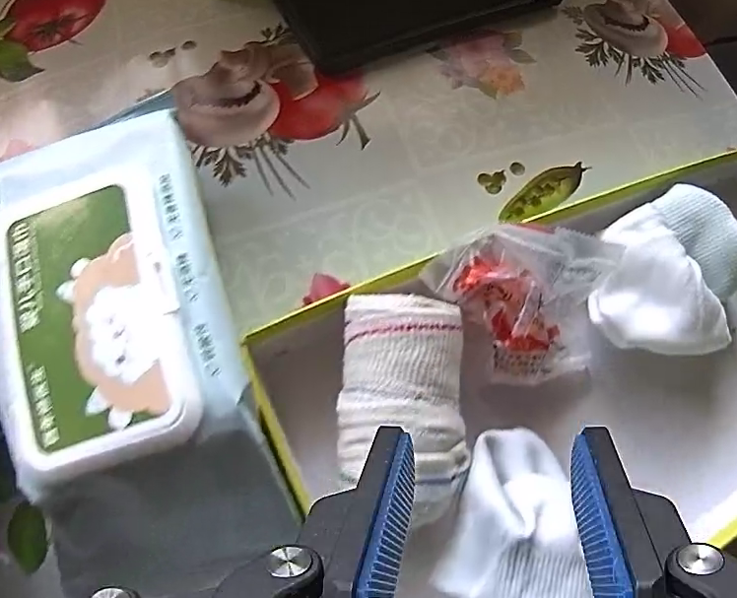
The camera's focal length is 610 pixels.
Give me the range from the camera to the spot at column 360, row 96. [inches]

Around 11.4 in.

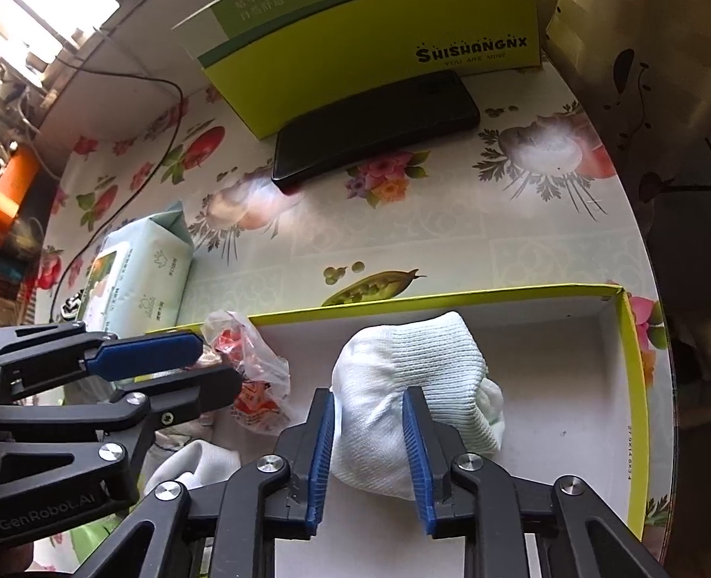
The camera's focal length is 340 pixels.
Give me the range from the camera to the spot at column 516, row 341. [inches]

Around 5.8 in.

